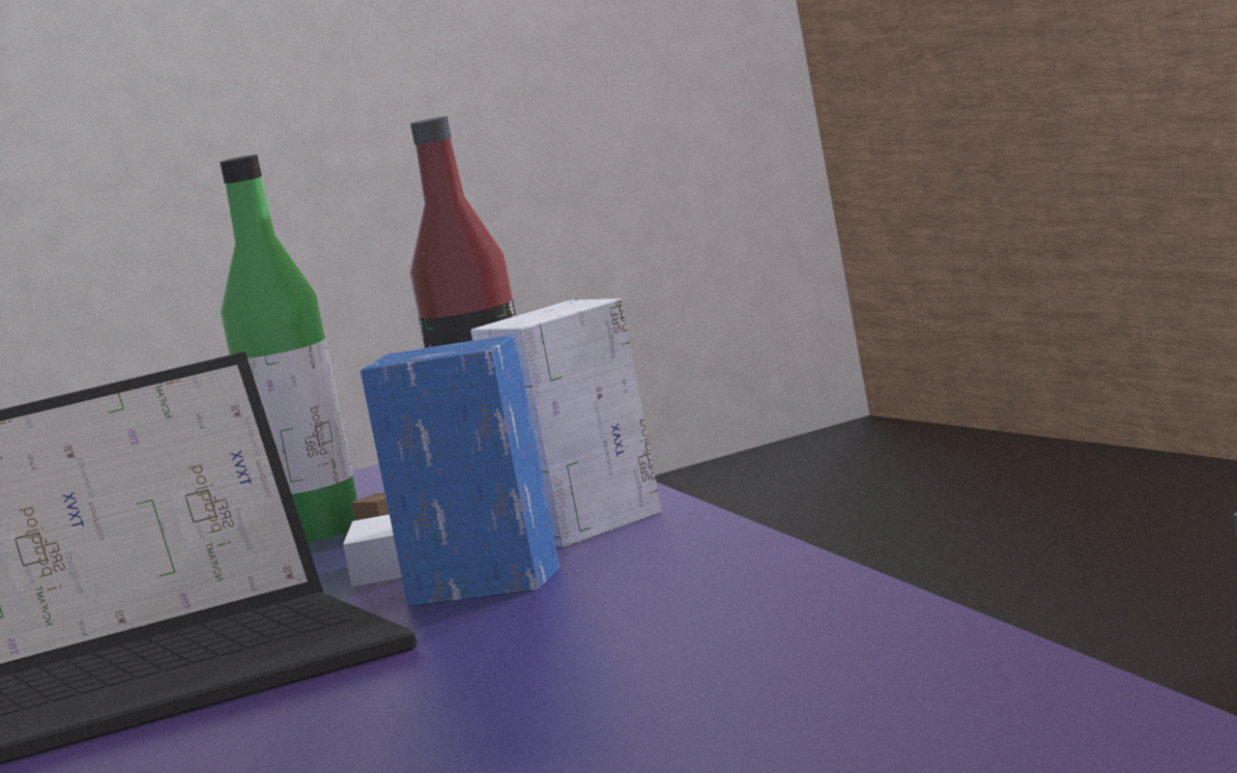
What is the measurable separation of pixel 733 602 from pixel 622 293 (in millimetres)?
4447

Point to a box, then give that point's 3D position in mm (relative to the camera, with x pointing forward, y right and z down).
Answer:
(584, 415), at (2368, -25, 21)

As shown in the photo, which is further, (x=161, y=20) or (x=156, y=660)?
(x=161, y=20)

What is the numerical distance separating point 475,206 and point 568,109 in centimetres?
27.4

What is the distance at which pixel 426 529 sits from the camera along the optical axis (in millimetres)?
2242

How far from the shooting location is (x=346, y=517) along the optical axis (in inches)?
101.31

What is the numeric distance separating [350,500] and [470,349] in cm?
38.3

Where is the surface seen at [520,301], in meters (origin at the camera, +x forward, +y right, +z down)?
(6.422, -0.191, -0.165)

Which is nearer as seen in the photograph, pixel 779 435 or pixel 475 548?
pixel 475 548

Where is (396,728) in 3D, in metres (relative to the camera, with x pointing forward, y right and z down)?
(1.929, -0.130, 0.200)

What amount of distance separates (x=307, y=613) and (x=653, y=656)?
344 mm

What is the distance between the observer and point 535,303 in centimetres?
643.7

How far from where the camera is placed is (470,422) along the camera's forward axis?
221.9 centimetres

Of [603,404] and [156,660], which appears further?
[603,404]

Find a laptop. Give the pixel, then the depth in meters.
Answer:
(156,560), 2.276 meters

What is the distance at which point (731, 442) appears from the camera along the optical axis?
6650 millimetres

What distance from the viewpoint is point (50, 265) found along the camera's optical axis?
5.995 meters

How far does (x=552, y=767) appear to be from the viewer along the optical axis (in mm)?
1778

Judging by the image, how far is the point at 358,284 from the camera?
6.267 m
